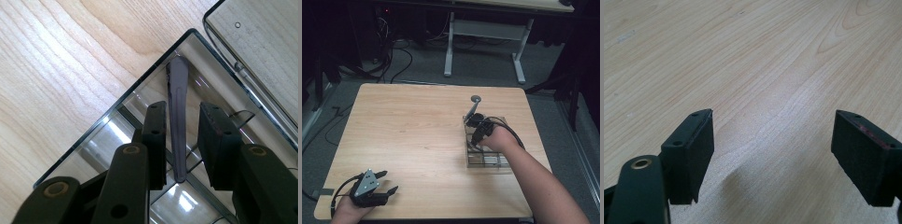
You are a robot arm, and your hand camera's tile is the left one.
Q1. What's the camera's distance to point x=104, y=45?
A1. 145 millimeters.

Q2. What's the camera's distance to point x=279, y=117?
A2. 141 millimeters.

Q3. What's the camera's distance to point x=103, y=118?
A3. 155 millimeters.

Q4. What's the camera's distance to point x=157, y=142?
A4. 74 millimeters.

